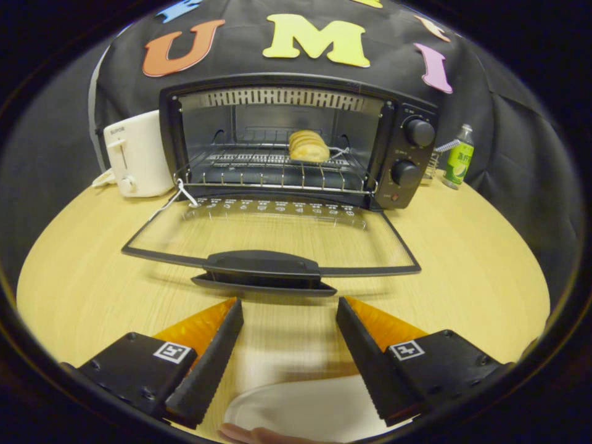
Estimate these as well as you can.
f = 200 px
Which is farther from the spot the photo was taken from, pixel (362,220) or pixel (192,343)?
(a) pixel (362,220)
(b) pixel (192,343)
=> a
Which one is more in the foreground, pixel (293,380) or pixel (160,140)?
(a) pixel (160,140)
(b) pixel (293,380)
=> b
Please tell me the depth of pixel (397,250) as seen from the camera.
(a) 7 cm
(b) 13 cm
(c) 21 cm
(d) 4 cm
=> c
I need to know which of pixel (144,307) and pixel (415,283) is farther from the camera.
(a) pixel (415,283)
(b) pixel (144,307)
=> a
Length of the straight line joining pixel (293,380) and pixel (415,283)?
(a) 2 cm
(b) 3 cm
(c) 7 cm
(d) 15 cm
=> d
